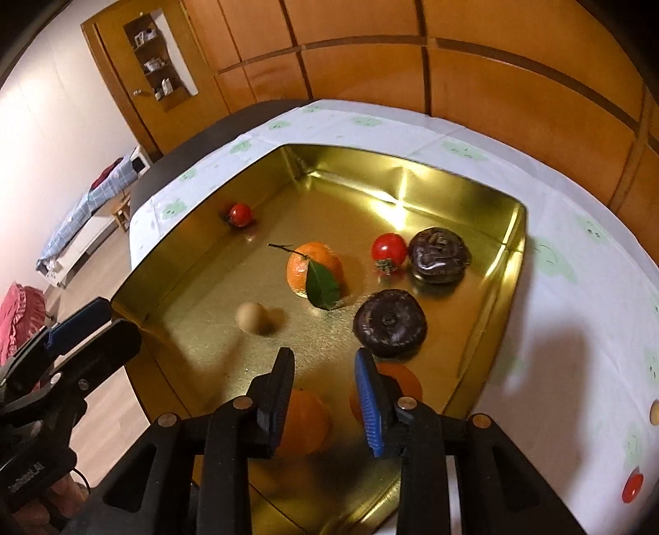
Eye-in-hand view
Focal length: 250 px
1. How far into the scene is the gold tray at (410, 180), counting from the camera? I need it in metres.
0.210 metres.
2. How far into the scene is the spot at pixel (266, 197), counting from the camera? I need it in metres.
0.289 metres.
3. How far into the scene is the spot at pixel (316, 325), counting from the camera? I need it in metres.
0.187 metres.
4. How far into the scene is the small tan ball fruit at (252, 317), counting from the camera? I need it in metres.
0.190 metres.
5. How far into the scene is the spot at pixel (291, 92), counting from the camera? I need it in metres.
0.613 metres.
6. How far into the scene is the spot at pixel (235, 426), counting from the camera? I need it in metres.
0.065 metres.
